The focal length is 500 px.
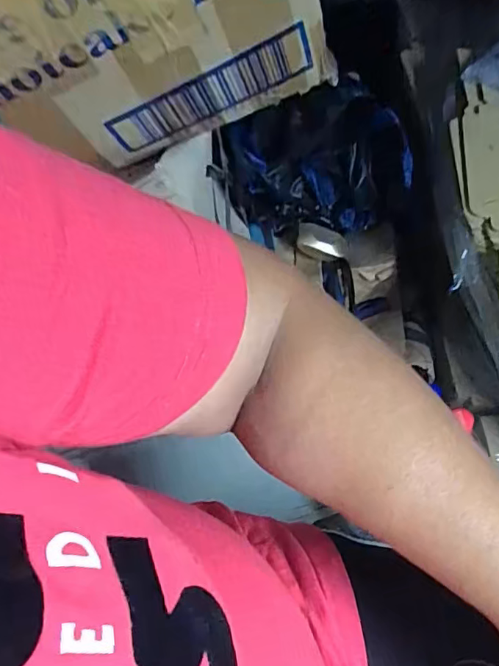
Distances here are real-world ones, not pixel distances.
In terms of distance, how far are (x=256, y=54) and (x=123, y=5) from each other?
0.09 m

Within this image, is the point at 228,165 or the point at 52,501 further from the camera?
the point at 228,165

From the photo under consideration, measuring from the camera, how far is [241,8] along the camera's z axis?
406mm

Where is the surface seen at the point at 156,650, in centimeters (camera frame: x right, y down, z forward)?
(-2.7, 9.2, 13.5)

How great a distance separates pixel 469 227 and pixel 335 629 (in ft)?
1.14

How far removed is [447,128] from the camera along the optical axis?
20.16 inches

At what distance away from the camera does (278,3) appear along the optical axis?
412 mm

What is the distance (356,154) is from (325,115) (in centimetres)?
4.7

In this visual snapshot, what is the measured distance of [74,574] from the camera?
136 mm

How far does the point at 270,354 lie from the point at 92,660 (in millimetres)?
133

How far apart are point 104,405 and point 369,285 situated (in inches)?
16.45

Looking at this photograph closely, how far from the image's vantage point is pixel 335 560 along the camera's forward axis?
31.4 centimetres

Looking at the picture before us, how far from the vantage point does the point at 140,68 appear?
0.42 meters

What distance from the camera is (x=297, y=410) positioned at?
0.21 metres

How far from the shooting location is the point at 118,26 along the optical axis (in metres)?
0.40

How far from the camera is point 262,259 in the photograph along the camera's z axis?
236 mm

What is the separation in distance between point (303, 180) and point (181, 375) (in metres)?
0.40

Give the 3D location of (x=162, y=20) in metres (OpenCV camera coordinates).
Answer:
(-0.040, -0.178, 0.403)

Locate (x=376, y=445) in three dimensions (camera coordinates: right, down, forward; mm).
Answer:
(55, 49, 200)
